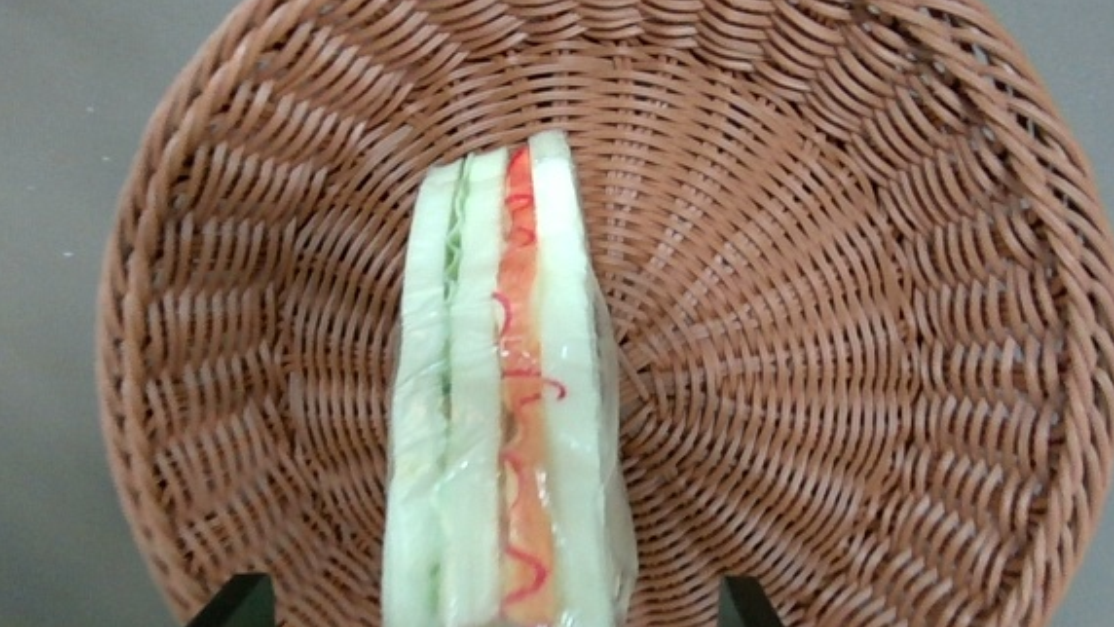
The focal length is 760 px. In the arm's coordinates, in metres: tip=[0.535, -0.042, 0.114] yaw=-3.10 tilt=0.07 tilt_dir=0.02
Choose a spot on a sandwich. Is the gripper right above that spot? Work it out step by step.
Sandwich: pixel (505, 474)
Going straight down, the gripper lands at: (502, 586)
Offset right in the picture ≈ 0.001 m
Offset up in the picture ≈ 0.024 m
Picture right, in the arm's axes = (cos(yaw), sin(yaw)) = (cos(-3.10), sin(-3.10)) = (-0.999, -0.042)
Picture up, in the arm's axes = (-sin(yaw), cos(yaw)) = (0.042, -0.999)
Move = offset right × picture right + offset up × picture up = 0.001 × (-0.999, -0.042) + 0.024 × (0.042, -0.999) = (0.000, -0.024) m
Target = tip + move = (0.535, -0.042) + (0.000, -0.024) = (0.535, -0.066) m
Distance to move = √(0.000² + (-0.024)²) = 0.024 m
Lined up (within 0.02 m)? 0.024 ≥ 0.02, so no
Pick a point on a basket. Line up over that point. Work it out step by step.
Basket: pixel (865, 374)
Going straight down, the gripper lands at: (502, 586)
Offset right in the picture ≈ 0.107 m
Offset up in the picture ≈ 0.027 m
Picture right, in the arm's axes = (cos(yaw), sin(yaw)) = (cos(-3.10), sin(-3.10)) = (-0.999, -0.042)
Picture up, in the arm's axes = (-sin(yaw), cos(yaw)) = (0.042, -0.999)
Move = offset right × picture right + offset up × picture up = 0.107 × (-0.999, -0.042) + 0.027 × (0.042, -0.999) = (-0.106, -0.031) m
Target = tip + move = (0.535, -0.042) + (-0.106, -0.031) = (0.429, -0.073) m
Distance to move = √((-0.106)² + (-0.031)²) = 0.110 m
Lined up already (within 0.02 m)? 0.110 ≥ 0.02, so no
